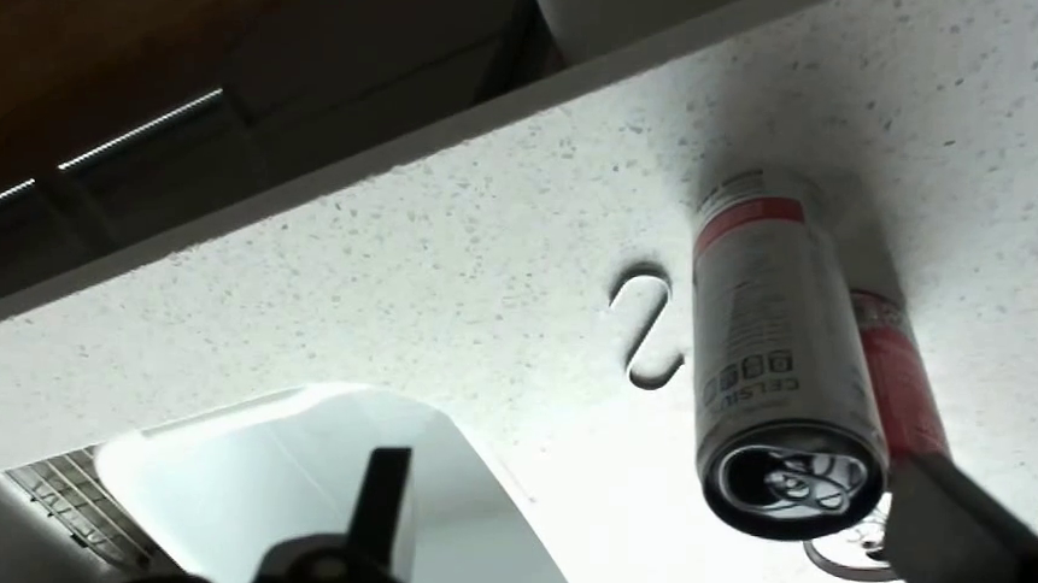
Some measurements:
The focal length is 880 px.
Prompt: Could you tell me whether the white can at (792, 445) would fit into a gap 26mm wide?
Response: no

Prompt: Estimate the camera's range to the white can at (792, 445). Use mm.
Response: About 263mm.

